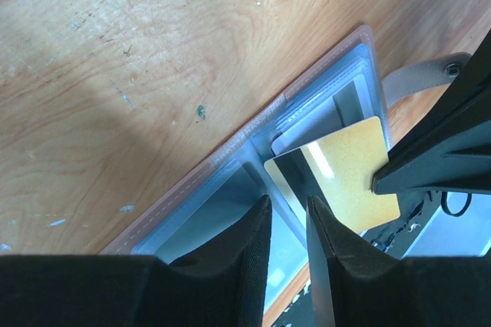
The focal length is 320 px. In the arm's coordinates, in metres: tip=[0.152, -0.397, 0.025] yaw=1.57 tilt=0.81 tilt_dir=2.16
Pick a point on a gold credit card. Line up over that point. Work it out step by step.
Gold credit card: pixel (327, 169)
Where the gripper would land: (279, 193)
Offset right in the image: about 0.023 m
Offset up in the image: about 0.009 m
Image right, in the arm's axes = (cos(yaw), sin(yaw)) = (cos(1.57), sin(1.57)) = (0.001, 1.000)
Image up, in the arm's axes = (-sin(yaw), cos(yaw)) = (-1.000, 0.001)
Move = offset right * image right + offset up * image up = 0.023 * (0.001, 1.000) + 0.009 * (-1.000, 0.001) = (-0.009, 0.023) m
New position = tip + move = (0.152, -0.397) + (-0.009, 0.023) = (0.143, -0.374) m
Distance to move = sqrt((-0.009)^2 + 0.023^2) = 0.025 m
Already lined up (within 0.02 m)? 0.025 >= 0.02, so no
